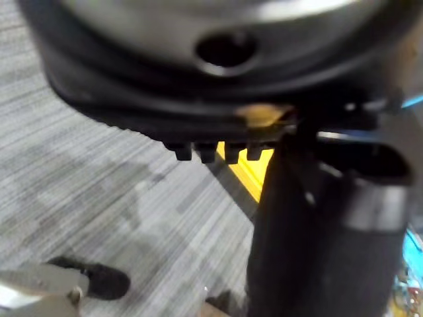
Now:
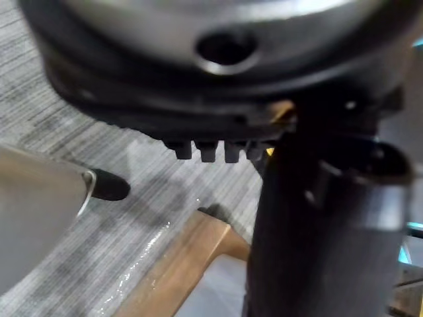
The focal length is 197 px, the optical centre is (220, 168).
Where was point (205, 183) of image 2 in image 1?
[212, 266]
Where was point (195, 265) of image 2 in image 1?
out of view
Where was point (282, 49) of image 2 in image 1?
moved
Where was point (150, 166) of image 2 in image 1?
[152, 254]
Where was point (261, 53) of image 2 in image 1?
moved
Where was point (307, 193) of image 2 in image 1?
on the gripper
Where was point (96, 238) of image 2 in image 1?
out of view
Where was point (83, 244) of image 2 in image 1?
out of view
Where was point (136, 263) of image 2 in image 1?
out of view
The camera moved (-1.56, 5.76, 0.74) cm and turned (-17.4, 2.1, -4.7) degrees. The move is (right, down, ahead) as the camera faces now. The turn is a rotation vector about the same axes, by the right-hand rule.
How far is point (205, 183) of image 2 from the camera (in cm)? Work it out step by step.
In image 1: (212, 266)
Lens distortion: small
Without the rotation = (212, 266) rotated by (17.4, -2.1, 4.7) degrees = (201, 198)
Parallax in y = 198 − 183 = 15 px
Pixels from centre = 198 − 168 = 30 px
Depth = (focal length × move down − pixels from centre × move ahead) ÷ parallax = (197 × 5.76 − 30 × 0.74) ÷ 15 = (1134.72 − 22.2) ÷ 15 = 1112.52 ÷ 15 = 74.2 cm
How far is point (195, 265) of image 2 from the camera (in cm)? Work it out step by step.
In image 1: out of view, so can't triangulate
Depth ≈ 51.4 cm
